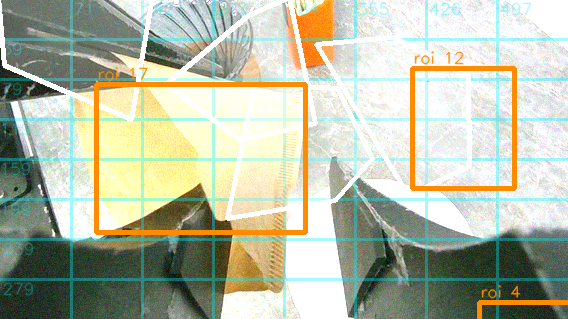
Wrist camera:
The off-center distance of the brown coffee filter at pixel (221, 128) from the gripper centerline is 2.1 cm to the left.
